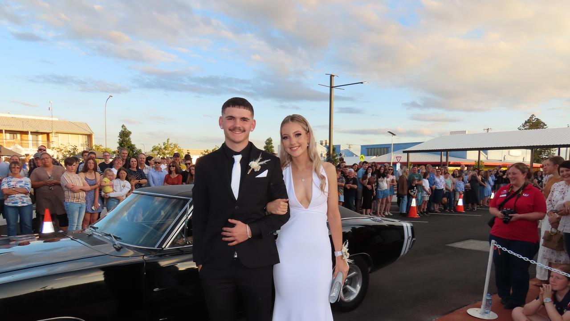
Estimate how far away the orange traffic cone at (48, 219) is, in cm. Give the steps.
Opposite edges: (47, 208), (43, 233)
Actual span ≈ 38.7 cm
Span in the image = √((47 − 43)² + (233 − 208)²) = 25 px
Focal length ≈ 360 px
Distance = focal length × actual span / span in the image = 360 × 38.7 / 25 = 557.3 cm
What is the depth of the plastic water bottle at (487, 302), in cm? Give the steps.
Opposite edges: (489, 293), (486, 314)
Actual span ≈ 23.2 cm
Span in the image = √((489 − 486)² + (314 − 293)²) = 21 px
Distance = focal length × actual span / span in the image = 360 × 23.2 / 21 = 397.7 cm
